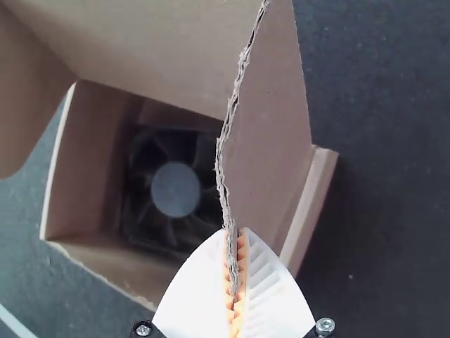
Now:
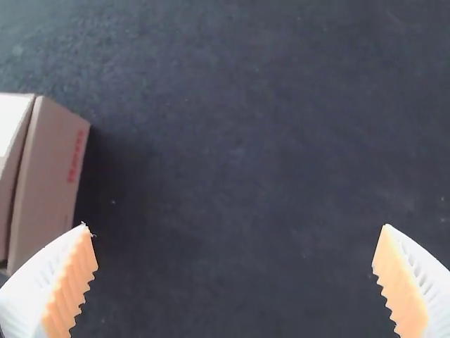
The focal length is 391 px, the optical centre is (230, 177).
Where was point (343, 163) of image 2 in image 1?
out of view
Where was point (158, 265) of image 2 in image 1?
out of view
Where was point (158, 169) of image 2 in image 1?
[408, 256]
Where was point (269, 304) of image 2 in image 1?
out of view
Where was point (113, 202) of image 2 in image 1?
[350, 277]
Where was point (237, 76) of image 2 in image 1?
out of view
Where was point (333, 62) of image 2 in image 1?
out of view
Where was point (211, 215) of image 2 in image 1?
[438, 312]
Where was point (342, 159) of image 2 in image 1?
out of view
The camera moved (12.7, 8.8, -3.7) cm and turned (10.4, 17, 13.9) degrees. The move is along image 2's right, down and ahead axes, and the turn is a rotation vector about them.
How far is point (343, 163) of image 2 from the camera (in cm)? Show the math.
Match in image 1: out of view, so can't triangulate
Depth ≈ 29.7 cm
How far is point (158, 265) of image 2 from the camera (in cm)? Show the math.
Match in image 1: out of view, so can't triangulate
Depth ≈ 29.8 cm
